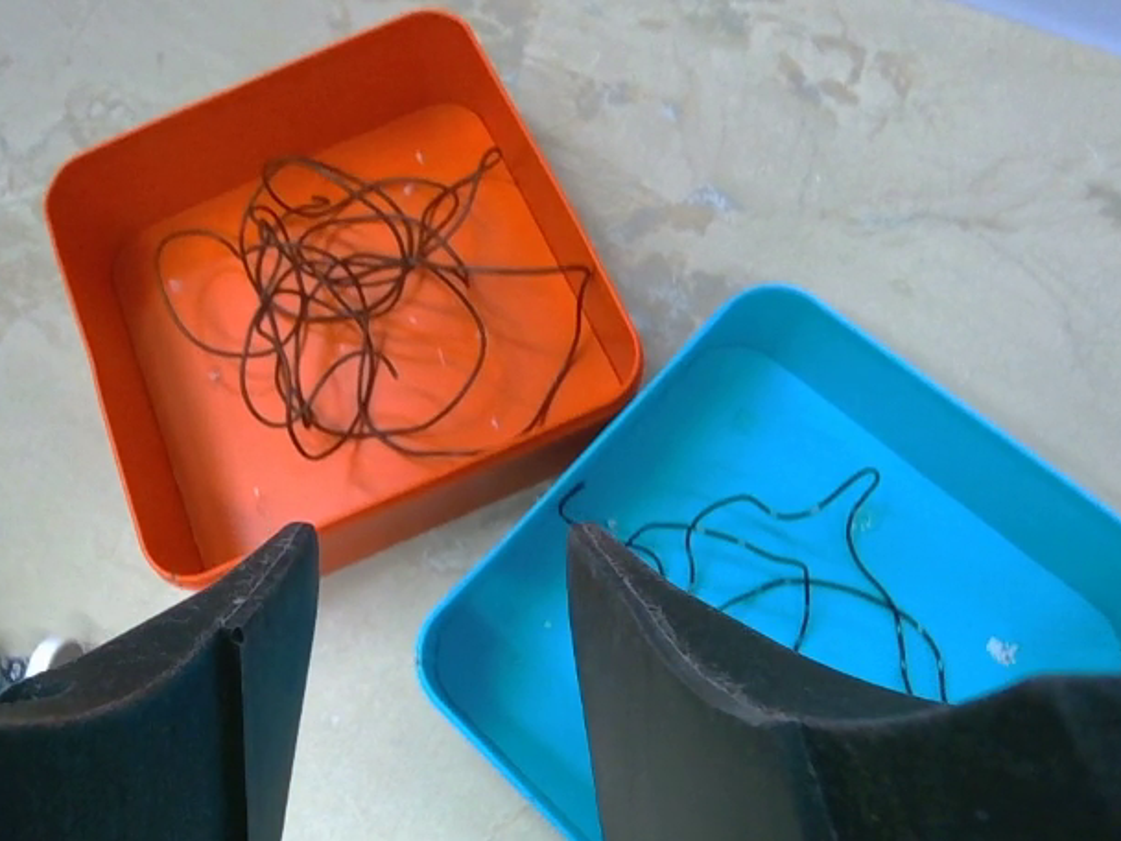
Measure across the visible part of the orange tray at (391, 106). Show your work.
Real span ≈ 19.3 cm
Edges: (238, 87), (427, 528)
Span in pixels = sqrt((427 - 238)^2 + (528 - 87)^2) = 480 px
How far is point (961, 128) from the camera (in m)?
0.341
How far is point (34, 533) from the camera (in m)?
0.337
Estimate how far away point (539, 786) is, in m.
0.284
